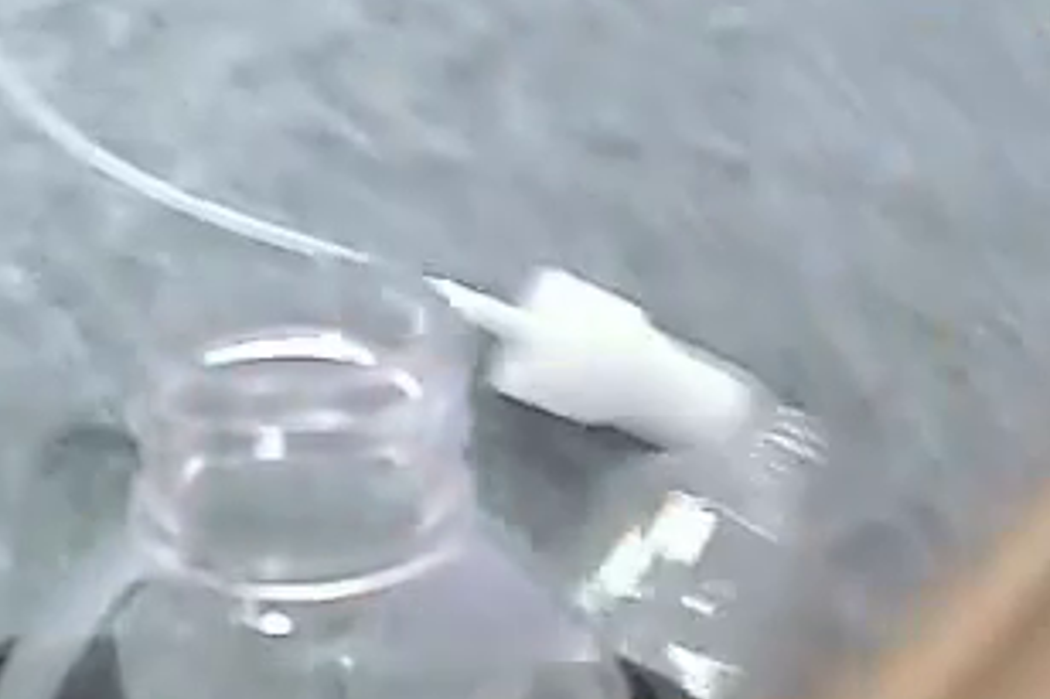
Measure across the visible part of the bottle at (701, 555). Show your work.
Physical size ≈ 3.8 cm
Opposite edges: (581, 536), (797, 571)
Apparent size = √((797 − 581)² + (571 − 536)²) = 219 px
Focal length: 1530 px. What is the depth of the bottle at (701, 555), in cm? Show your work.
Distance from the camera = focal length × physical size / apparent size = 1530 × 3.8 / 219 = 26.5 cm
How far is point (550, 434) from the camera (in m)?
0.261
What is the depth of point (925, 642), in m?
0.203
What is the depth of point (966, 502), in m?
0.274
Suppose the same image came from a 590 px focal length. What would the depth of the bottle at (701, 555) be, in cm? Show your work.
Distance from the camera = focal length × physical size / apparent size = 590 × 3.8 / 219 = 10.2 cm
